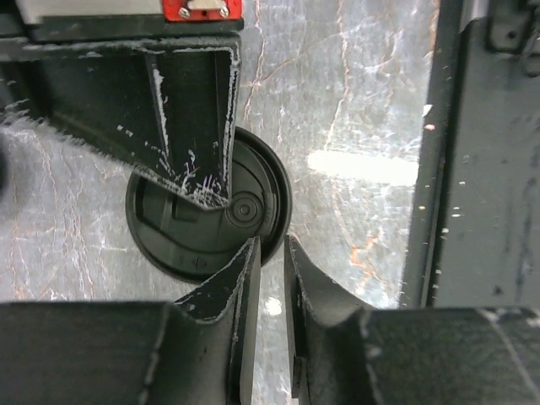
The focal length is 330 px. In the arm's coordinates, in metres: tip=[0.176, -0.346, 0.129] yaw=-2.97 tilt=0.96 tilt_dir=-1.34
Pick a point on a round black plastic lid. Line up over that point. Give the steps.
Round black plastic lid: at (188, 240)
Spot straight below the gripper: (274, 243)
Gap right in the image ~ -0.041 m
Gap up in the image ~ 0.002 m
Image right, in the arm's axes = (cos(yaw), sin(yaw)) = (cos(-2.97), sin(-2.97)) = (-0.985, -0.171)
Image up, in the arm's axes = (-sin(yaw), cos(yaw)) = (0.171, -0.985)
Move = gap right * image right + gap up * image up = -0.041 * (-0.985, -0.171) + 0.002 * (0.171, -0.985) = (0.041, 0.005) m
New position = tip + move = (0.176, -0.346) + (0.041, 0.005) = (0.217, -0.341) m
Length of the move = sqrt(0.041**2 + 0.005**2) = 0.041 m
Lined up to begin with (within 0.02 m)? 0.041 >= 0.02, so no
